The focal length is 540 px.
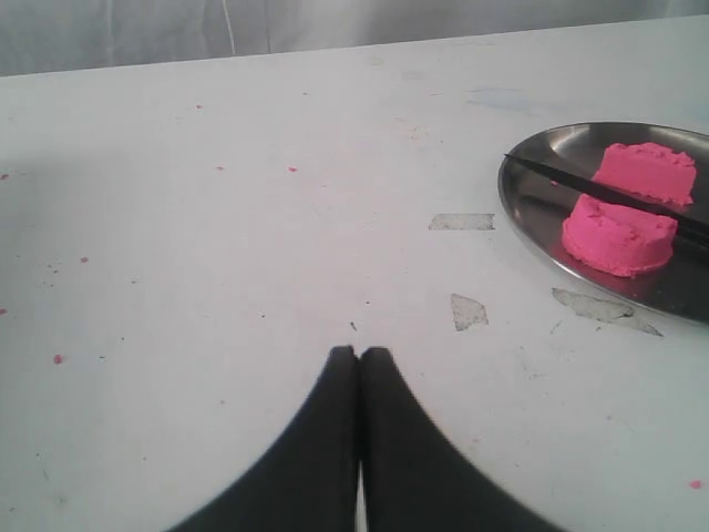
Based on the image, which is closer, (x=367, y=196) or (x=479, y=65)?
(x=367, y=196)

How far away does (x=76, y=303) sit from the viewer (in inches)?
13.58

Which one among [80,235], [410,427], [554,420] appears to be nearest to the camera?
[410,427]

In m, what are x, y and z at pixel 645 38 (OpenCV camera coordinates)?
(0.422, -0.293, 0.795)

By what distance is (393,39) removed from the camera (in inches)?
32.24

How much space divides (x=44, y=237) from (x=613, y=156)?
0.44 metres

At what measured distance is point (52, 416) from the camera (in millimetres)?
282

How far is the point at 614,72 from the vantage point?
67.7 cm

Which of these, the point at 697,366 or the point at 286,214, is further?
the point at 286,214

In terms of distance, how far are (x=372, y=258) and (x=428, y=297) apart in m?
0.05

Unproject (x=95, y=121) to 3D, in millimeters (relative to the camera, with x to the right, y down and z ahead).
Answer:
(-257, -120, 551)

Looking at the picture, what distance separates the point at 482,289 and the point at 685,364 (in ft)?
0.40

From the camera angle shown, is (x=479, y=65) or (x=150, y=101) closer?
(x=150, y=101)

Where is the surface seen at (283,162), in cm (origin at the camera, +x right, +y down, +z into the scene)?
(-6.2, -7.1, 48.7)

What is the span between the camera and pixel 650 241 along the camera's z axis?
0.35 metres

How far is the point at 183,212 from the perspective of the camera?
0.42 m

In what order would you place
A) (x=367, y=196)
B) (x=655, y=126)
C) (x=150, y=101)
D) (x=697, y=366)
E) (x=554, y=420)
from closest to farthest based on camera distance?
(x=554, y=420)
(x=697, y=366)
(x=367, y=196)
(x=655, y=126)
(x=150, y=101)

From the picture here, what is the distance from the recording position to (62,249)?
38.6 centimetres

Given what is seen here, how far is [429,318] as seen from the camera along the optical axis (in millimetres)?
340

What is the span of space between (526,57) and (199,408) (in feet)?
2.06

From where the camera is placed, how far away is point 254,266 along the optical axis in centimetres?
37.4

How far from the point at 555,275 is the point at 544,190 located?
0.10 m

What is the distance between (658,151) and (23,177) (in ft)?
1.69
